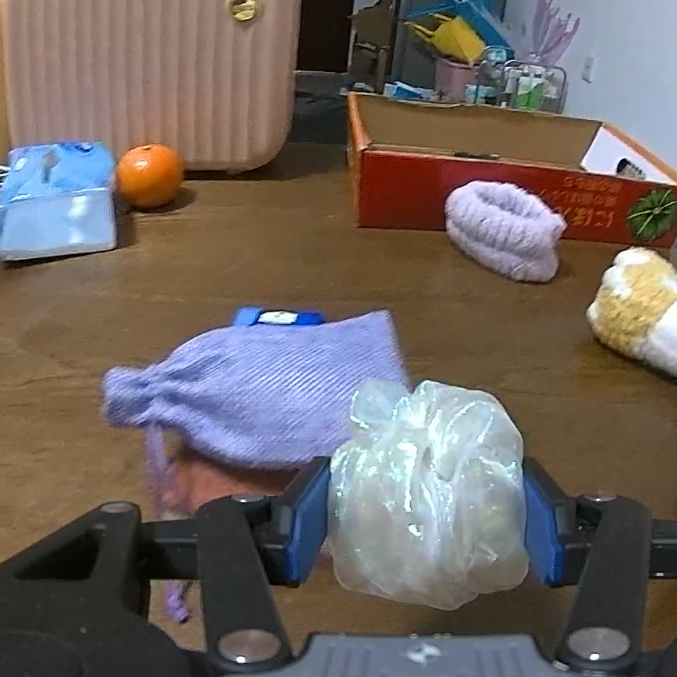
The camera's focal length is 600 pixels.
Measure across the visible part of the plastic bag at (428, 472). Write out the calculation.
Real span ≈ 5.5 cm
Edge pixels: (428, 381), (428, 606)
Span in the image = 606 - 381 = 225 px
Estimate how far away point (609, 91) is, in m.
1.746
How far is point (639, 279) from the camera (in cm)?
38.0
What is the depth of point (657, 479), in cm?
30.8
